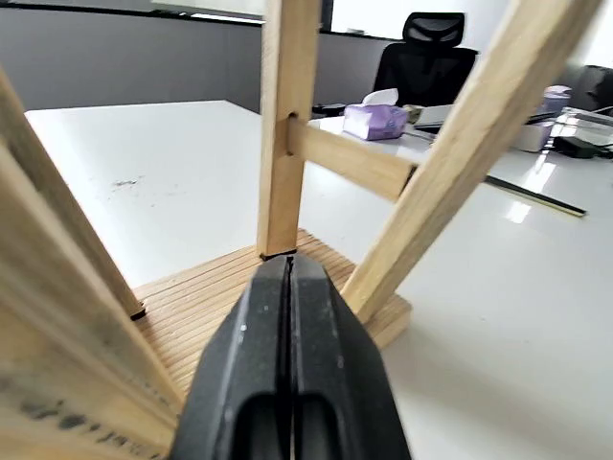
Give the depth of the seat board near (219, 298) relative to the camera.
21.0 centimeters.
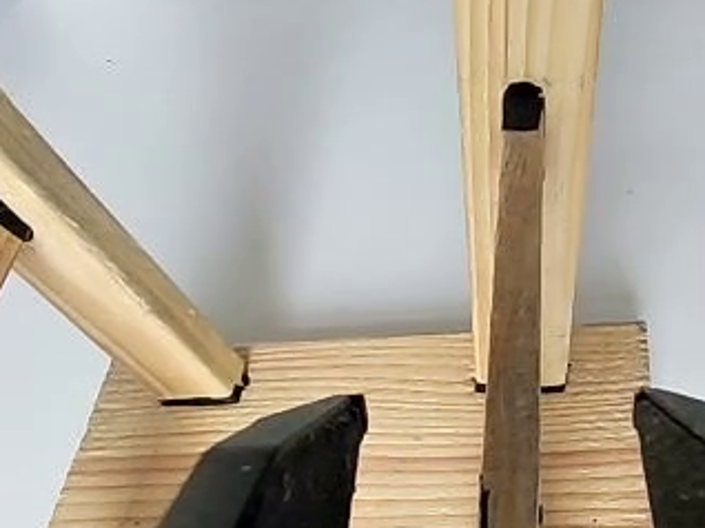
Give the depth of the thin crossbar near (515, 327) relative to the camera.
11.2 centimeters.
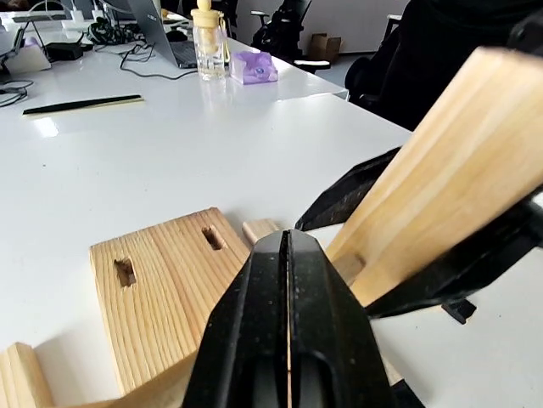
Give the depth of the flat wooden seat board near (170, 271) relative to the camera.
24.3 centimeters.
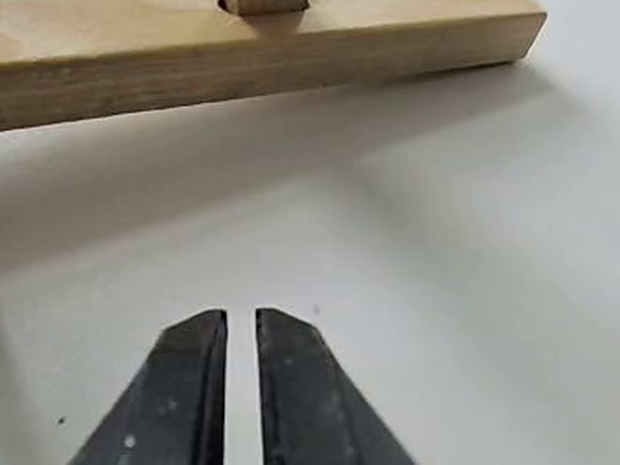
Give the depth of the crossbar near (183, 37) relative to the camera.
14.2 centimeters.
